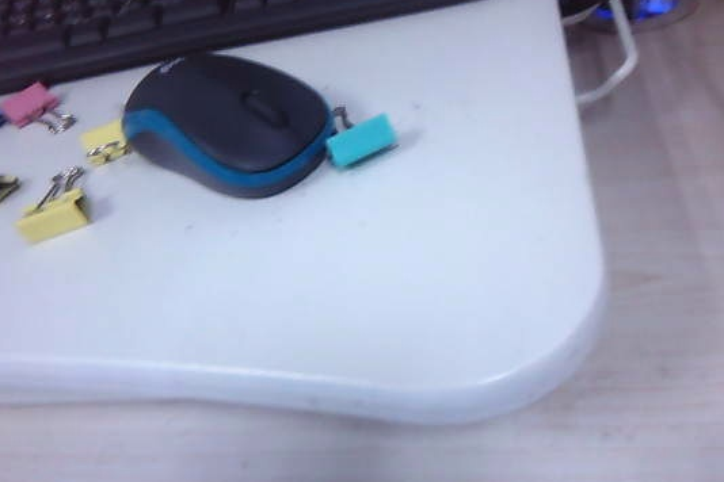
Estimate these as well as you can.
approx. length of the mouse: 3 inches
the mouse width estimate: 2 inches
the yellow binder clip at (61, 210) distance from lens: 10 inches
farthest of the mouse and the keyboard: The keyboard
